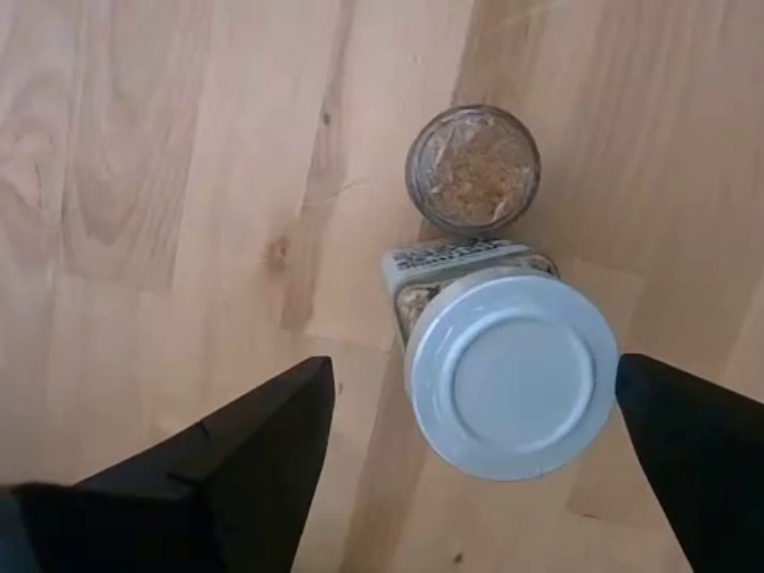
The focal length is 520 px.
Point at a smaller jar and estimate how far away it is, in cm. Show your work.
Pixel: (475, 164)
Edge pixels: (412, 202), (533, 137)
Size in the image = √((533 - 412)² + (202 - 137)²) = 137 px
Physical size ≈ 3.9 cm
Depth = focal length × physical size / size in the image = 520 × 3.9 / 137 = 14.8 cm
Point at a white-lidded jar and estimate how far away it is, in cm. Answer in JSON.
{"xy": [510, 378], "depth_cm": 10.4}
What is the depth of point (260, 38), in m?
0.189
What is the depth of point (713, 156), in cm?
19.8
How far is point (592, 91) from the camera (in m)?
0.193
